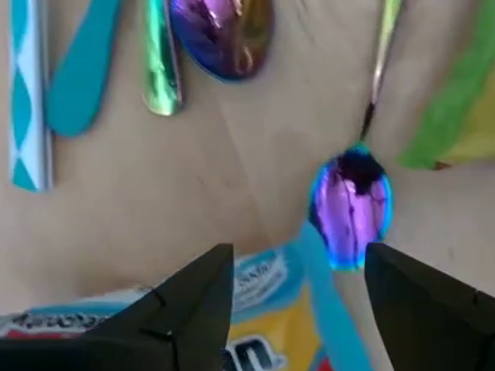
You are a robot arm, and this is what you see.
the spoon at (219, 0) side relative to gripper (left/right) - Left
gripper advance to level with the spoon at (219, 0) - 3 centimetres
